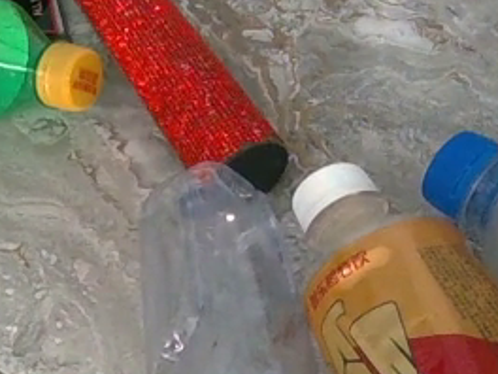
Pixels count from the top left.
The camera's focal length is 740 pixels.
(1) In the camera view, does sliding the yellow cap located at <70, 70> away from the red glittery stick located at <193, 95> mean moving it right or left?
Solution: left
(2) Listing the red glittery stick located at <193, 95> and the yellow cap located at <70, 70> by position from left to right, someone accidentally reversed the order. Which ended up last, the red glittery stick located at <193, 95> or the yellow cap located at <70, 70>?
Solution: the yellow cap
